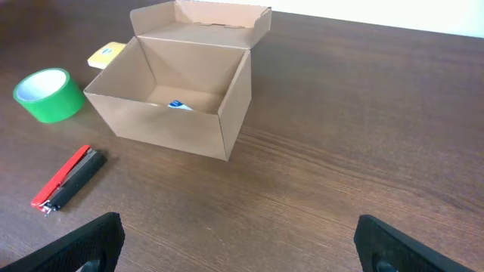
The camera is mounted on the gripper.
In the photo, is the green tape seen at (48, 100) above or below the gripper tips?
above
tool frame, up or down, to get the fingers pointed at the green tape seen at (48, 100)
down
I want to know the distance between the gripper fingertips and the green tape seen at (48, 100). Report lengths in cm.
45 centimeters
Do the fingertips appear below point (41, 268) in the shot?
no
